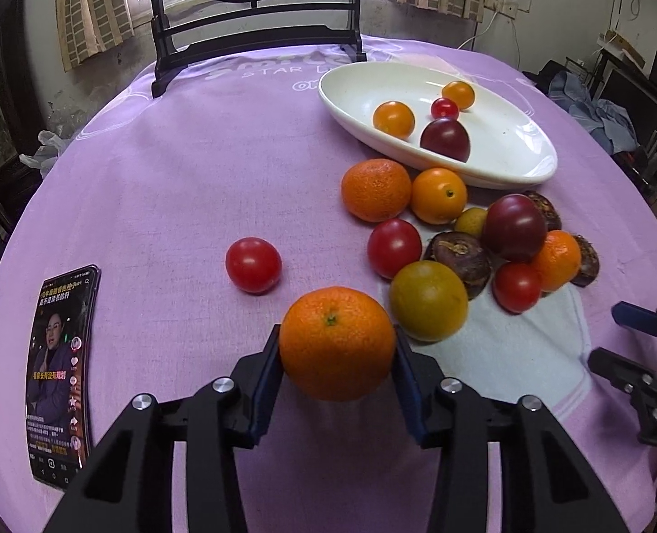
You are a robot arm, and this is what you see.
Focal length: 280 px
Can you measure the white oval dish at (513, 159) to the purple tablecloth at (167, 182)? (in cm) approx. 32.8cm
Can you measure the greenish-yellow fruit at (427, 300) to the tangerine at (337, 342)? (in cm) approx. 4.7cm
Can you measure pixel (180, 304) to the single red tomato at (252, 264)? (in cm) approx. 5.4cm
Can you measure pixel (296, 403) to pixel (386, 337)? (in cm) approx. 5.6cm
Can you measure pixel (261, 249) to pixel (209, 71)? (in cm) approx. 42.8cm
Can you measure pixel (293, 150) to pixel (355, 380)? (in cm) approx. 19.3cm
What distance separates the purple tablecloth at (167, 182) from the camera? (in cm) approx. 19.9cm
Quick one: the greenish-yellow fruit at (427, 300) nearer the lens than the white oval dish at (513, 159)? yep
